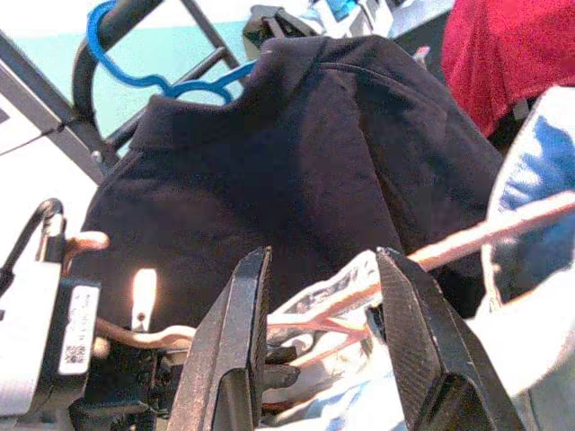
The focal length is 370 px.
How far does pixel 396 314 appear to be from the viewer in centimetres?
8.9

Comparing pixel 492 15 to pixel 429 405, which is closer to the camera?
pixel 429 405

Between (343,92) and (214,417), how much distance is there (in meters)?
0.275

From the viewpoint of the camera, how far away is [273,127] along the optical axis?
293 millimetres

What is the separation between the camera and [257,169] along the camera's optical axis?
30.7cm

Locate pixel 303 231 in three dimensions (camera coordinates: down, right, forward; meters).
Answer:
(0.019, 0.014, 0.333)

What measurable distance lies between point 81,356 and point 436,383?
0.122 meters

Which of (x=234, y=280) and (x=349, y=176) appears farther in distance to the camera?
(x=349, y=176)

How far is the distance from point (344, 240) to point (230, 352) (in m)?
0.278

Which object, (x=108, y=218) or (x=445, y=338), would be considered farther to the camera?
(x=108, y=218)

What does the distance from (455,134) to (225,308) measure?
0.981 feet

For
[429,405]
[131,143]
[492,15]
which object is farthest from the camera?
[492,15]

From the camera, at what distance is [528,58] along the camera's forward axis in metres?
0.753

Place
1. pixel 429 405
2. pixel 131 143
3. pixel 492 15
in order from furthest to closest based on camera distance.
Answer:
pixel 492 15 > pixel 131 143 > pixel 429 405

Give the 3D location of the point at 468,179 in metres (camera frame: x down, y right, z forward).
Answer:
(-0.028, 0.162, 0.326)

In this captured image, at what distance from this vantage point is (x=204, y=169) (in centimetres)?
30.3

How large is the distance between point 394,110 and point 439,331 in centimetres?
26.6

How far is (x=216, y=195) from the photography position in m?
0.313

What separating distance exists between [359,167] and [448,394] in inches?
10.25

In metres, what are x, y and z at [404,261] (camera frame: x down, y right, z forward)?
(0.013, 0.030, 0.093)

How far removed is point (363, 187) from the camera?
1.056 ft

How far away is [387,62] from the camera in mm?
298

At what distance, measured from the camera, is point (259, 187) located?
31.4 centimetres
